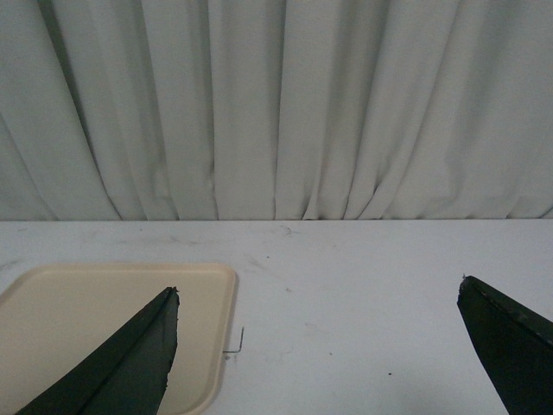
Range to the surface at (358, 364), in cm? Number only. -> 37.5
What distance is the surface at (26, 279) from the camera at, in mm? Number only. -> 492
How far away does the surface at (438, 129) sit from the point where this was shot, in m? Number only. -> 0.509
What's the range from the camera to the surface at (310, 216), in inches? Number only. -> 24.2
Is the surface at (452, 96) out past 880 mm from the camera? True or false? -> false
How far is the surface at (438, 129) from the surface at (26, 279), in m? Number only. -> 0.642
